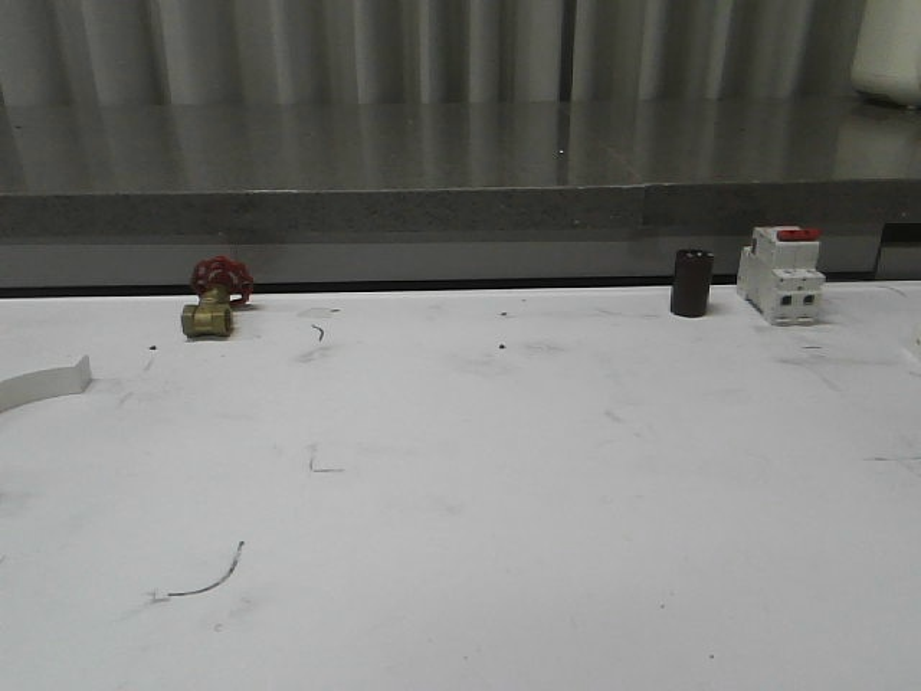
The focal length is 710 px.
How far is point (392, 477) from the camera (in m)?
0.398
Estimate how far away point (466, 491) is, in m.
0.385
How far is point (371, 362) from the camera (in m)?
0.533
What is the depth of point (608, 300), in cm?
63.2
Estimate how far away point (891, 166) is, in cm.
103.7
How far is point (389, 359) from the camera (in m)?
0.536
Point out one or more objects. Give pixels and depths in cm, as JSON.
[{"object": "dark brown cylinder coupling", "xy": [691, 285], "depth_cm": 57.8}, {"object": "brass valve red handwheel", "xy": [223, 285], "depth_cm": 60.2}, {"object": "white rice cooker appliance", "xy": [887, 61], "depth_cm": 101.3}, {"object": "grey stone countertop", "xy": [71, 172], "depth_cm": 128.2}]
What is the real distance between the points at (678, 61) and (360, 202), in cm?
89.6
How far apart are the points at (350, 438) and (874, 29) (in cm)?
104.7
